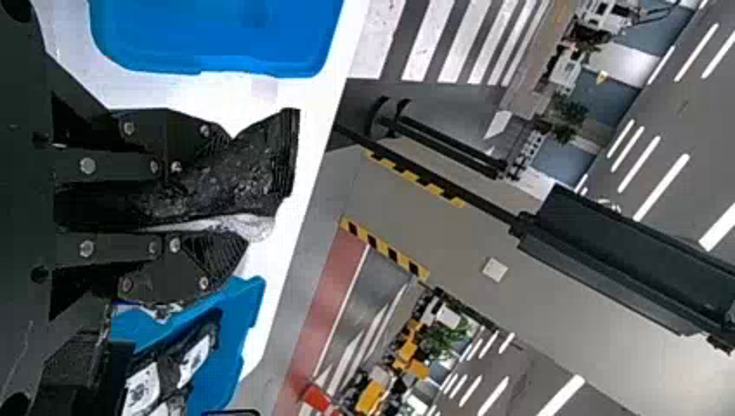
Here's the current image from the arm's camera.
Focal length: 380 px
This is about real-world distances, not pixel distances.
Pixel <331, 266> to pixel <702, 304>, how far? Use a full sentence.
The real-world distance between pixel <331, 266> and pixel <702, 304> is approximately 8.7 feet.
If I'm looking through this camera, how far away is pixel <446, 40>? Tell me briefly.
The camera sees pixel <446, 40> at a depth of 9.7 feet.
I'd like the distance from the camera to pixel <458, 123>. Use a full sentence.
Relative to the camera, pixel <458, 123> sits at a depth of 14.8 feet.
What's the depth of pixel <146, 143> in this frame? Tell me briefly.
From the lens, pixel <146, 143> is about 0.6 feet away.
